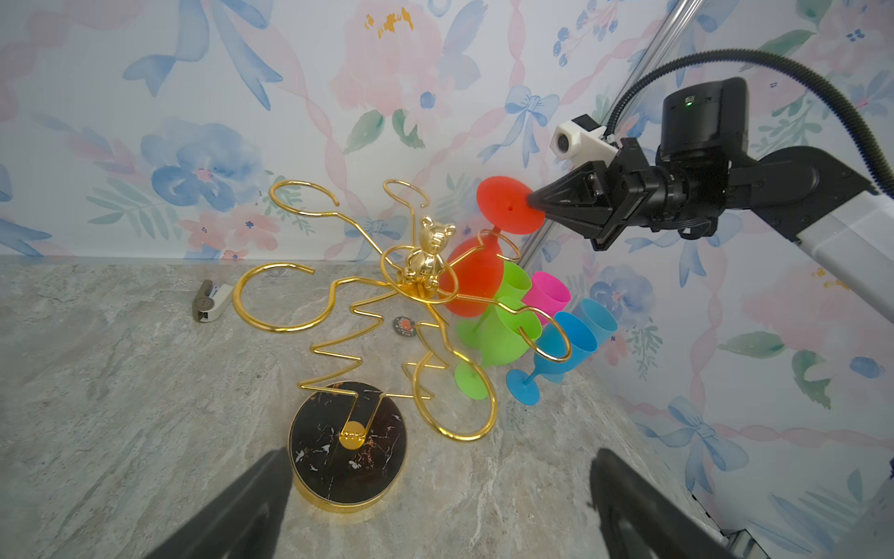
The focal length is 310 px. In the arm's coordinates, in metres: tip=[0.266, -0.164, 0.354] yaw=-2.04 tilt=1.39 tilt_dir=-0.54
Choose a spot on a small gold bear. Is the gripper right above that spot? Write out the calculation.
Small gold bear: pixel (429, 259)
Going straight down, the gripper lands: below the image
Offset right in the image ~ 0.007 m
Offset up in the image ~ 0.159 m
Image right, in the arm's axes = (cos(yaw), sin(yaw)) = (cos(-2.04), sin(-2.04)) = (-0.452, -0.892)
Image up, in the arm's axes = (-sin(yaw), cos(yaw)) = (0.892, -0.452)
Move = offset right * image right + offset up * image up = 0.007 * (-0.452, -0.892) + 0.159 * (0.892, -0.452) = (0.139, -0.078) m
New position = tip + move = (0.266, -0.164) + (0.139, -0.078) = (0.405, -0.242) m
Length of the move = sqrt(0.139**2 + (-0.078)**2) = 0.159 m
Lined up (within 0.02 m)? 0.159 >= 0.02, so no
